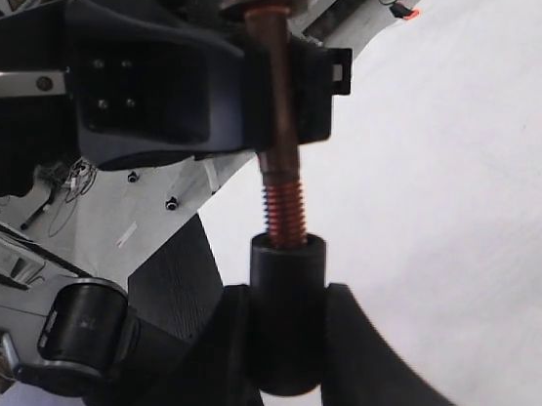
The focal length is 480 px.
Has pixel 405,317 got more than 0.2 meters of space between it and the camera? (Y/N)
Y
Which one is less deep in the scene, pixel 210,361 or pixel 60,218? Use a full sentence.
Of pixel 210,361 and pixel 60,218, the one in front from the camera's view is pixel 210,361.
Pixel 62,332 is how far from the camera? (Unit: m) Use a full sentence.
The z-distance from the camera to pixel 62,332 is 0.436 meters.
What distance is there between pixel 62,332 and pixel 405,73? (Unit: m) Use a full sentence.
The distance separating pixel 62,332 and pixel 405,73 is roughly 0.464 meters.
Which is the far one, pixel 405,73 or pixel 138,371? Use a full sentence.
Between pixel 405,73 and pixel 138,371, the more distant from the lens is pixel 405,73.
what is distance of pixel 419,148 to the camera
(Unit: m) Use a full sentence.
From the lens, pixel 419,148 is about 0.495 meters away.
